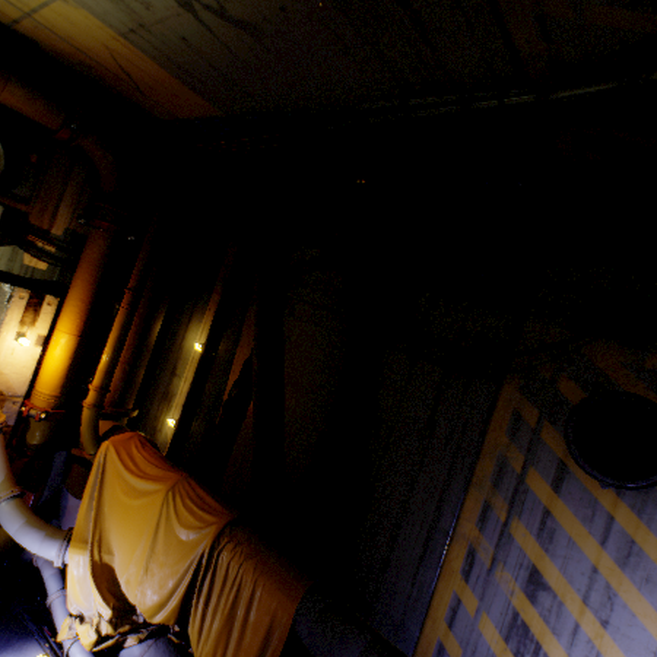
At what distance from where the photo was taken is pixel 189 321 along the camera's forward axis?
8176 mm

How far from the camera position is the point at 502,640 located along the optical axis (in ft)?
15.4

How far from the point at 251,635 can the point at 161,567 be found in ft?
4.85

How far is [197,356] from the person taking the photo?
785 centimetres

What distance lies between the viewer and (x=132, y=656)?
18.0ft

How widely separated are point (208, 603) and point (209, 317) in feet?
14.1

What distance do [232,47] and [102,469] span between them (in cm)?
552

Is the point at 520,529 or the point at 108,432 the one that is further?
the point at 108,432

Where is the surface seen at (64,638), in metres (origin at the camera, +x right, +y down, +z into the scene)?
(-3.25, 3.78, 5.54)

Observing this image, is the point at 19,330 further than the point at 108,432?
No

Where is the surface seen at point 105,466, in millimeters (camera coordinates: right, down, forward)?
(-3142, 1914, 6281)

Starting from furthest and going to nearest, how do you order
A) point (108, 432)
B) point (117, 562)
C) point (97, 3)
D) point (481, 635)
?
1. point (108, 432)
2. point (117, 562)
3. point (481, 635)
4. point (97, 3)

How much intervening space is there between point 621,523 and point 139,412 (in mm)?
7251

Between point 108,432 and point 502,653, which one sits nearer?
point 502,653

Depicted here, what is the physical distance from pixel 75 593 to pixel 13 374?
306 cm

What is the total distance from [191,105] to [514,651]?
705 cm

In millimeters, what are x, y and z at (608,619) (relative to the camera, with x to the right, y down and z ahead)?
(2279, 2415, 4333)

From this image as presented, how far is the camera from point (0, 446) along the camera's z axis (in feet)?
19.8

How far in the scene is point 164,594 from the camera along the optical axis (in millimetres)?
5380

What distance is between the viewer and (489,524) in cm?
494

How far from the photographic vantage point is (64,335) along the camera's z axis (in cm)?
658

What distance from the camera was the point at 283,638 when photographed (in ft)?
14.7

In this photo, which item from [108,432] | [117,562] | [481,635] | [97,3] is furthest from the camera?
[108,432]
